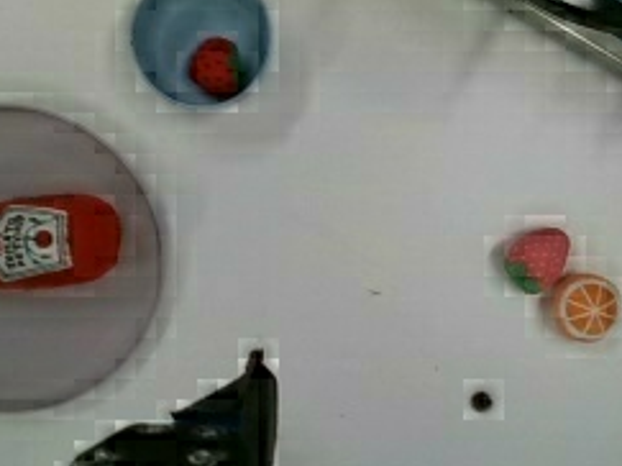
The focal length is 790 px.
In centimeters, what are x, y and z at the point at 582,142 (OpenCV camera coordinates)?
(22.5, -7.6, 66.0)

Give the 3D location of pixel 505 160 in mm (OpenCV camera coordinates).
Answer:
(162, -61, 659)

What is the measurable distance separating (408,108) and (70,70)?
0.282 meters

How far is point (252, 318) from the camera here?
2.151 feet

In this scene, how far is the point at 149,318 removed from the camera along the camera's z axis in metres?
0.655

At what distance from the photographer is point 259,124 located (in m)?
0.661

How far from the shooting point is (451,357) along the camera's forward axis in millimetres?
651

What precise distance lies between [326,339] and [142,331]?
0.505ft

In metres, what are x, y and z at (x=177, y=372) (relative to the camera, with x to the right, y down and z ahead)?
(-0.111, 0.116, 0.653)

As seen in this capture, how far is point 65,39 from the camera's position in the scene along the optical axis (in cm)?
65.1

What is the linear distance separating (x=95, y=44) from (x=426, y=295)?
0.343m

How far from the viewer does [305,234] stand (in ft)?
2.158

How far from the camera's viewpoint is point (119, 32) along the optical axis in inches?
25.66

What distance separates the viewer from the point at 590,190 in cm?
65.8

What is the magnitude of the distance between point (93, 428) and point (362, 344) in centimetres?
23.2

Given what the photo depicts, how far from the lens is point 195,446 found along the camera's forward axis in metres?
0.122

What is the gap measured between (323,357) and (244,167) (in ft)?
0.564

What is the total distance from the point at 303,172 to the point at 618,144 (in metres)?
0.262
